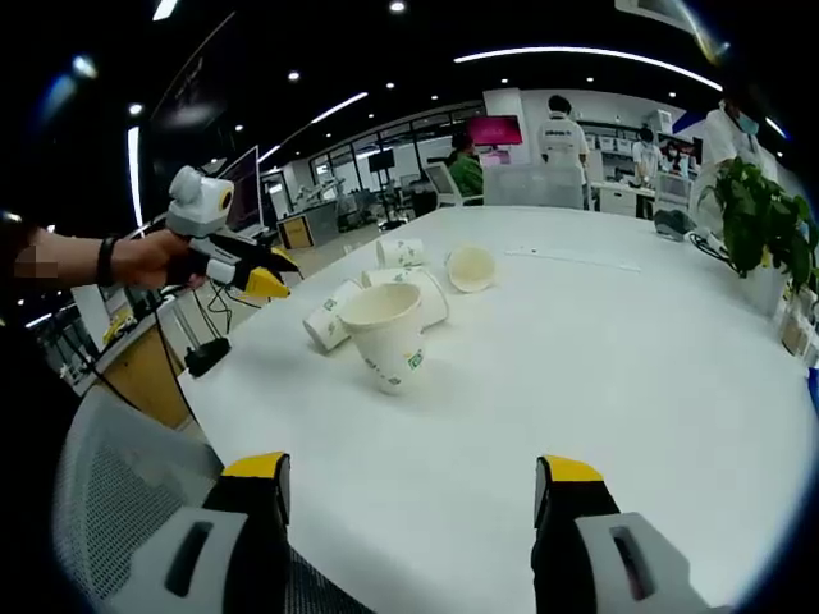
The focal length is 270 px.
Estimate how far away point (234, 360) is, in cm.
38.7
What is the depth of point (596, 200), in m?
1.906
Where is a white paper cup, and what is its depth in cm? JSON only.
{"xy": [390, 363], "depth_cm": 23.4}
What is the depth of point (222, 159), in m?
3.386
